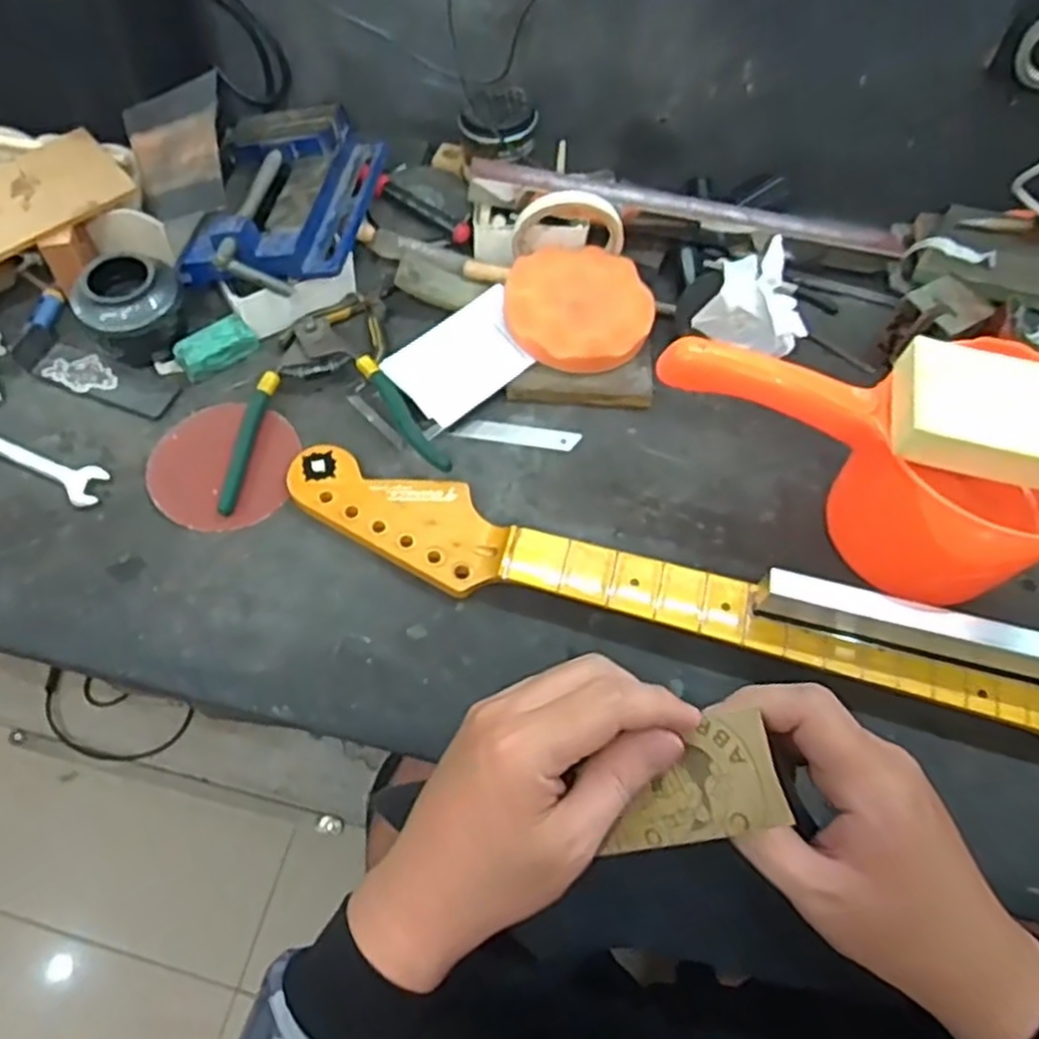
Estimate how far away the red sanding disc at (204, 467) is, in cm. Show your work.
Opposite edges: (150, 454), (298, 454)
Real size ≈ 11.6 cm
Apparent size = 298 − 150 = 148 px
Focal length ≈ 780 px
Depth = focal length × real size / apparent size = 780 × 11.6 / 148 = 61.1 cm
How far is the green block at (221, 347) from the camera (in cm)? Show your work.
Opposite edges: (180, 366), (251, 329)
Real size ≈ 6.8 cm
Apparent size = √((251 − 180)² + (366 − 329)²) = 80 px
Depth = focal length × real size / apparent size = 780 × 6.8 / 80 = 66.3 cm
